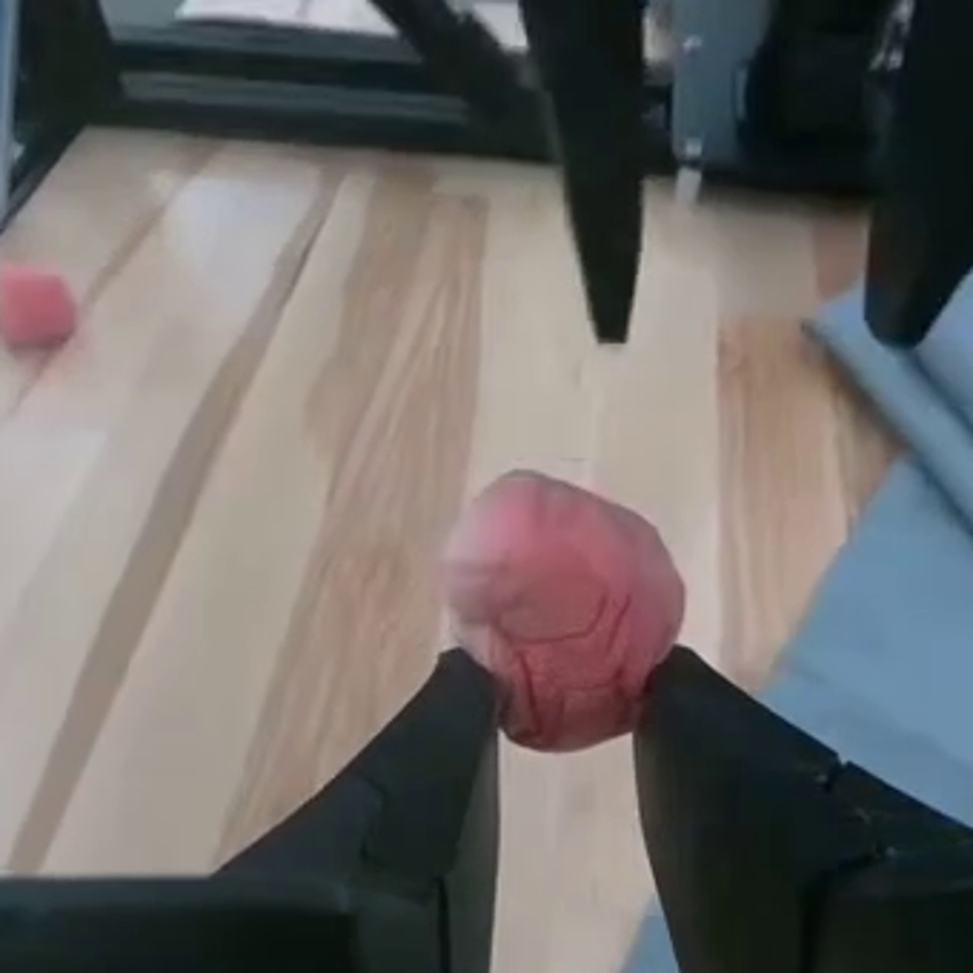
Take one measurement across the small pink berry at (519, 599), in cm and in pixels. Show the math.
Physical size ~ 2.5 cm
Edge pixels: (445, 562), (653, 666)
Apparent size = sqrt((653 - 445)**2 + (666 - 562)**2) = 233 px
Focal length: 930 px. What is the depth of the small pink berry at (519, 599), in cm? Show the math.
Distance from the camera = focal length * physical size / apparent size = 930 * 2.5 / 233 = 10.0 cm
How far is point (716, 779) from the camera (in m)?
0.08
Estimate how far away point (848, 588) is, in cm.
29.9
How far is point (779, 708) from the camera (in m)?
0.27
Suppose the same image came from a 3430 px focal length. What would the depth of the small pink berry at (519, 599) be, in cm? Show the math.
Distance from the camera = focal length * physical size / apparent size = 3430 * 2.5 / 233 = 36.8 cm
